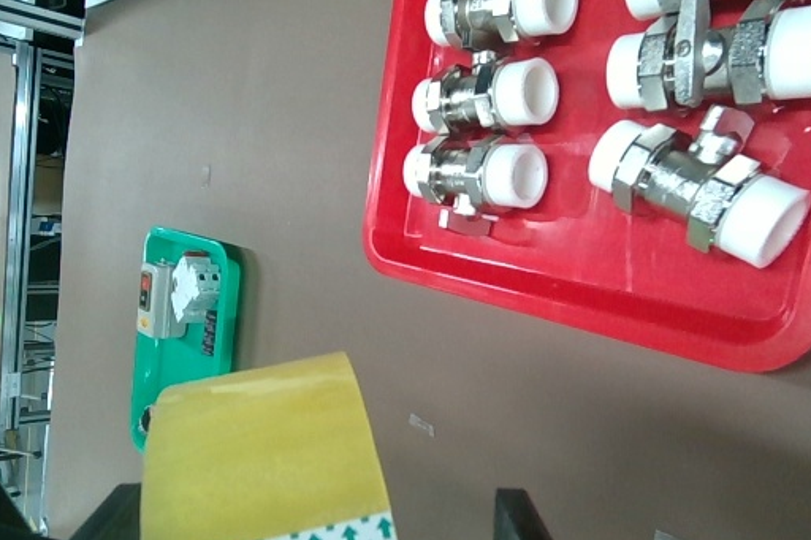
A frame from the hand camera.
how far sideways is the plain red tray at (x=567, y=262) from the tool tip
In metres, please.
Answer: right 0.14
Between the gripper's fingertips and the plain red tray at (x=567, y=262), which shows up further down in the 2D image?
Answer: the gripper's fingertips
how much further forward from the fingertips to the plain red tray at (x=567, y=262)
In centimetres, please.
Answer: 24
